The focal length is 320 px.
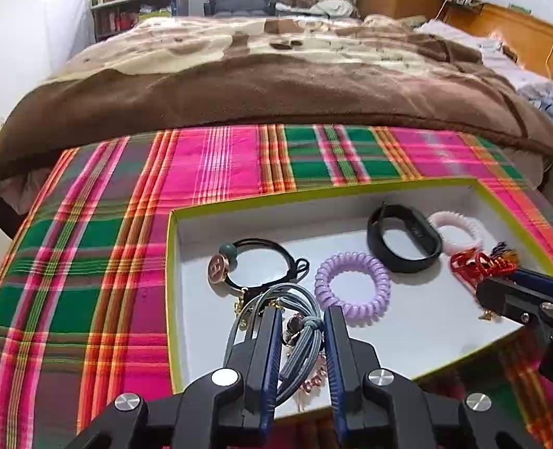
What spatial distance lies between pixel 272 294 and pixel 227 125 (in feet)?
1.848

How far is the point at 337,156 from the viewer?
1.108 ft

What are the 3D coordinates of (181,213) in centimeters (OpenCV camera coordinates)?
(-6.8, -0.8, 22.4)

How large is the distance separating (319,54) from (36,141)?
2.620 feet

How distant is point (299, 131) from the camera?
37.9 centimetres

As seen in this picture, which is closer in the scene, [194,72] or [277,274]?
[277,274]

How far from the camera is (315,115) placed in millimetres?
653

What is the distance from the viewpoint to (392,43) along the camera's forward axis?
1029mm

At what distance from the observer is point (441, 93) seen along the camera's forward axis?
75.2 centimetres

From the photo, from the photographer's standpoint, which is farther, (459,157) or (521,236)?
(459,157)

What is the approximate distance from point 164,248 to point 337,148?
0.220 metres

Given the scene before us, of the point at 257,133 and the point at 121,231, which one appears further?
the point at 257,133

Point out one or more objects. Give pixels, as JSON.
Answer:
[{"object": "grey cord hair tie", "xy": [293, 301]}]

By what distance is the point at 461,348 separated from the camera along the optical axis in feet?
0.570

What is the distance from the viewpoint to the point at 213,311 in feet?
0.649

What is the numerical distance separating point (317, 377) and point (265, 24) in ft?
4.650

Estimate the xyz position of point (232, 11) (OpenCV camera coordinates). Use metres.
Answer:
(-0.380, -1.668, 2.097)

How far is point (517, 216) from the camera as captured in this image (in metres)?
0.278
